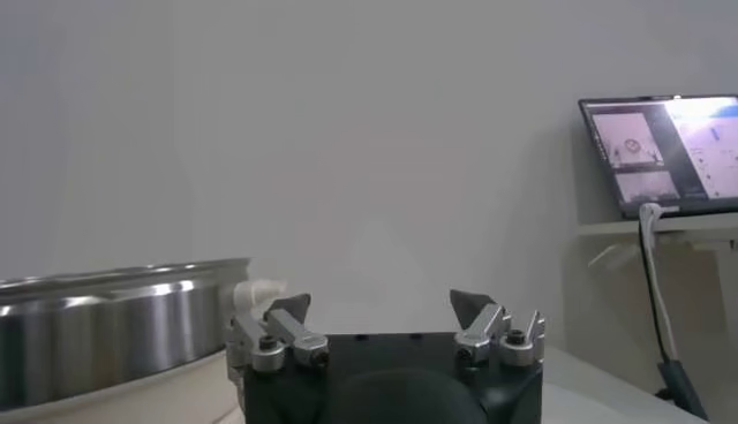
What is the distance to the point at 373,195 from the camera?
0.705 metres

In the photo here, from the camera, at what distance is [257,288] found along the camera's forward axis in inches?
13.66

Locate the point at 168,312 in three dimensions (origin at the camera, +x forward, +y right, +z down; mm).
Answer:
(278, -149, 69)

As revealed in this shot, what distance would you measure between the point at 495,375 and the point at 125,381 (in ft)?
0.803

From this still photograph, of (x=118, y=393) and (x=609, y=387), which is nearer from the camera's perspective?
(x=118, y=393)

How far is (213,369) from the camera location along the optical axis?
30.5 centimetres

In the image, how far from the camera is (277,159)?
2.278 ft

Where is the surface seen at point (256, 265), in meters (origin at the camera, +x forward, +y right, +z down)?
(0.682, -0.207, 0.084)

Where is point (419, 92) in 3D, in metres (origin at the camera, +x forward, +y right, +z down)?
(0.720, 0.090, -0.239)

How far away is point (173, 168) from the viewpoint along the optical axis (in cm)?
67.7

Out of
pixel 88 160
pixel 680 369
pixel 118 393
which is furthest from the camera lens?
pixel 88 160

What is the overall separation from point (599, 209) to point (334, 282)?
0.526 m

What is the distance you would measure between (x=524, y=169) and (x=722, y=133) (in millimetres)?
379

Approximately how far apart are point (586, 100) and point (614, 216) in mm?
227

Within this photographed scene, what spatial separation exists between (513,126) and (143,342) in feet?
2.273

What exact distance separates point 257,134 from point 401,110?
27.1 cm

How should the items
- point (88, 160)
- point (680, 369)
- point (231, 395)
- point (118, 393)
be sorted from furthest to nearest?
1. point (88, 160)
2. point (680, 369)
3. point (231, 395)
4. point (118, 393)

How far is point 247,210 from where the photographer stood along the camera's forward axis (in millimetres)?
687

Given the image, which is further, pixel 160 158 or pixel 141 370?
pixel 160 158

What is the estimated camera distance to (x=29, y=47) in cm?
64.9

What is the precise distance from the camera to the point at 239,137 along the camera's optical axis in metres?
0.689

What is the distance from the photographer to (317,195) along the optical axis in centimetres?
69.7

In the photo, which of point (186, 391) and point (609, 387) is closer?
point (186, 391)
